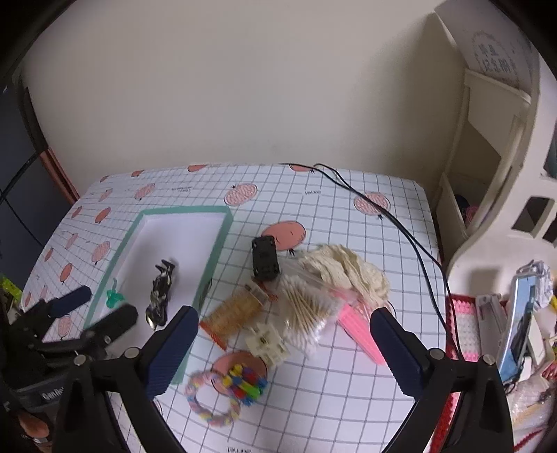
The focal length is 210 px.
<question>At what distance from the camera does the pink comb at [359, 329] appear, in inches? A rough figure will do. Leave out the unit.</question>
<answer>8</answer>
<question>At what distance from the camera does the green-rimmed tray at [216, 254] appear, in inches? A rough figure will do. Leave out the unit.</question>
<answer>14</answer>
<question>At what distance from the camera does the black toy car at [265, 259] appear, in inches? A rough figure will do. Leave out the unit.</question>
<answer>12</answer>
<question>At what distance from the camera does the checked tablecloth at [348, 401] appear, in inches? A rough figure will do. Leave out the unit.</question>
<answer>7</answer>
